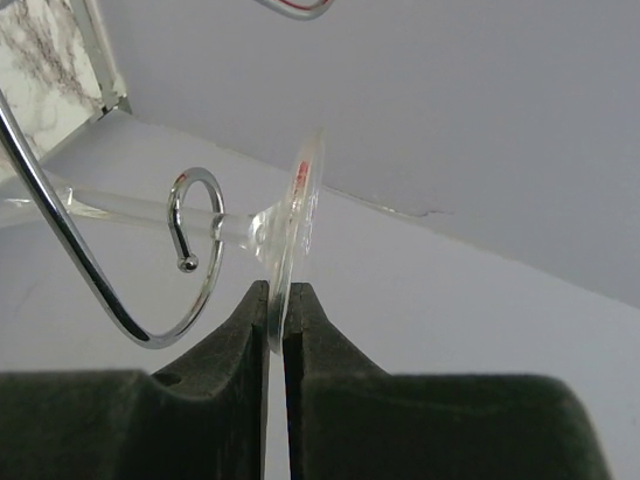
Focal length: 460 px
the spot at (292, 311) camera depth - 113 millimeters.
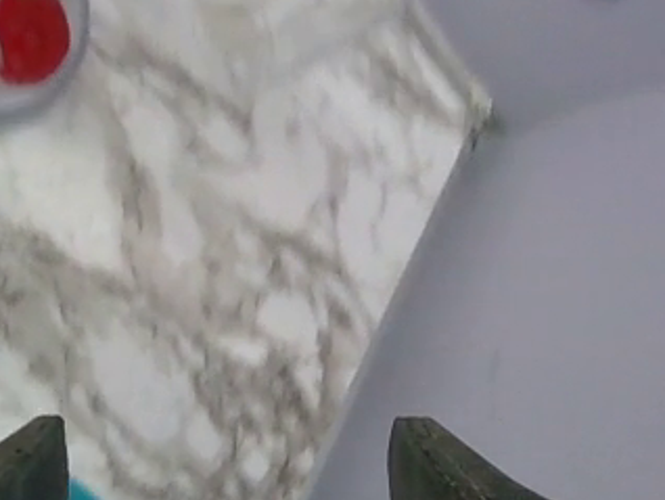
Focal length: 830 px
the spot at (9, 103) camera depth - 407 millimeters.
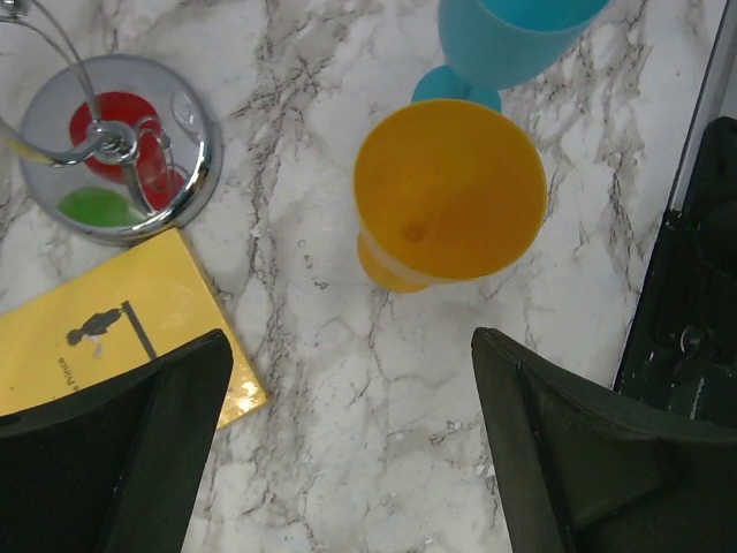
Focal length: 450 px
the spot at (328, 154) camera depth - 360 millimeters.
